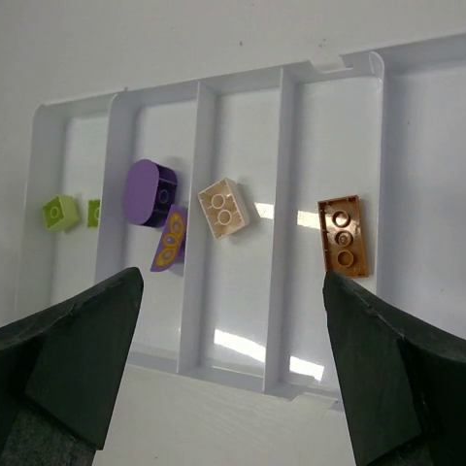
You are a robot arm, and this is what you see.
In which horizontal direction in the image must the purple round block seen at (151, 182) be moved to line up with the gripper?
right

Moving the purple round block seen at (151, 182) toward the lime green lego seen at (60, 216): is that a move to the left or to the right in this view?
left

